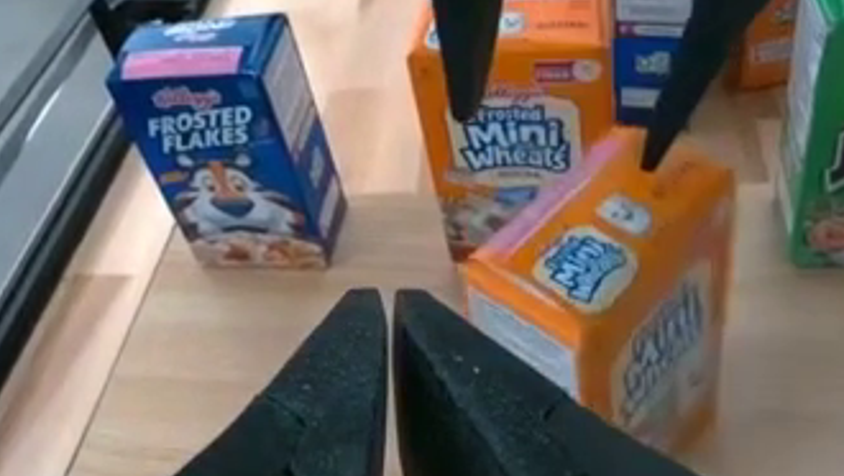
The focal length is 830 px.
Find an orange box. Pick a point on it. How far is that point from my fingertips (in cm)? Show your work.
Where the fingertips would meet: pixel (388, 324), depth: about 11.0 cm
Orange box: pixel (500, 154), depth: about 32.3 cm
Forward = object depth - fingertip depth = 32.3 - 11.0 = 21.3 cm
Right of the fingertips: about 6.3 cm
Down from the fingertips: about -2.9 cm
Straight-line distance = sqrt(forward^2 + right^2 + down^2) = sqrt(21.3^2 + 6.3^2 + (-2.9)^2) = 22.4 cm
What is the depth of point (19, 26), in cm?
268.1
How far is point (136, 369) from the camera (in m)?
0.387
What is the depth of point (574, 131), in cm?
30.4
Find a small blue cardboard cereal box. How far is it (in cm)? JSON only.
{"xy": [211, 85], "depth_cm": 33.4}
